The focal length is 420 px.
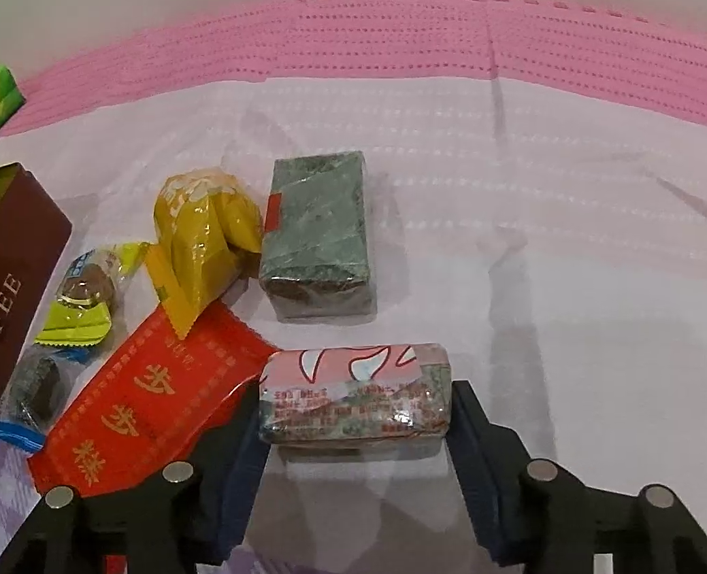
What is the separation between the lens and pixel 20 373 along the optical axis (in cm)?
12.8

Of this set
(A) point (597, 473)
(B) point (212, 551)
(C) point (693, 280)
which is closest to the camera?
(B) point (212, 551)

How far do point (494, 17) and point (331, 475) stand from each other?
0.314m

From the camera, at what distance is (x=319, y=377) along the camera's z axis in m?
0.101

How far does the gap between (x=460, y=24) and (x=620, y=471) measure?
0.949 ft

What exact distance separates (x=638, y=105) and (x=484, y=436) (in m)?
0.225

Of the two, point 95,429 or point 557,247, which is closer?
point 95,429

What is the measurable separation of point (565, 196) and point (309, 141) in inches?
4.79

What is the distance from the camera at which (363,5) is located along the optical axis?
0.926ft

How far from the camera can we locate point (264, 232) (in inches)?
5.36

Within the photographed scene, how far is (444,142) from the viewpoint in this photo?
185mm

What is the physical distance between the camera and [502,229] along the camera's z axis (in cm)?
15.4

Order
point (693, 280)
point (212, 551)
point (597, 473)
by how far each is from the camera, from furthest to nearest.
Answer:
1. point (693, 280)
2. point (597, 473)
3. point (212, 551)

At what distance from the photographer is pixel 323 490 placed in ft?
0.371

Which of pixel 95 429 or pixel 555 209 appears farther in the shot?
pixel 555 209

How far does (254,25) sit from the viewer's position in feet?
0.959

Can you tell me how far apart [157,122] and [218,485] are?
239 millimetres

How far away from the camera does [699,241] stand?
137 millimetres

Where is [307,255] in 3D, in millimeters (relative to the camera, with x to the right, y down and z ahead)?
(-14, -10, 128)

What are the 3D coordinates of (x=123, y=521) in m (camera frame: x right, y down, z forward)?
(-0.045, 0.046, 0.064)

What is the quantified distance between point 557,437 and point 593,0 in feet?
1.156

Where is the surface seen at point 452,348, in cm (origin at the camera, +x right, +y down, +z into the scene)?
(3.2, 2.0, 13.2)

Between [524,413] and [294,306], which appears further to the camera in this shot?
[294,306]
